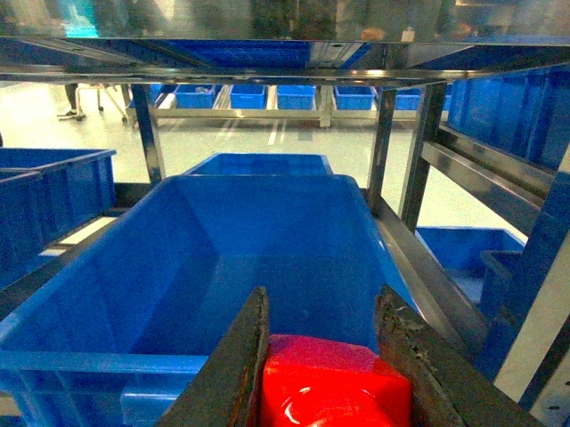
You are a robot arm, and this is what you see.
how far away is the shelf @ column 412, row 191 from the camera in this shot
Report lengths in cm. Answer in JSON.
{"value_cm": 101.3}

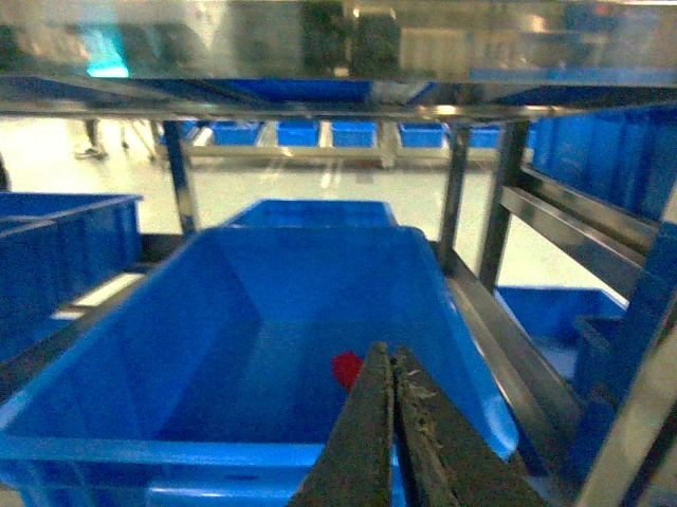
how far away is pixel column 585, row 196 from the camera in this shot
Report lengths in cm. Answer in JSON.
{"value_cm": 69.8}

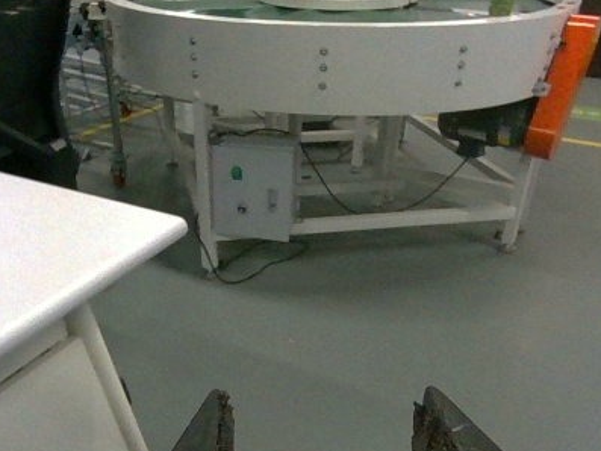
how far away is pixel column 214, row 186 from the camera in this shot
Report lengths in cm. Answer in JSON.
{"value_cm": 194.7}

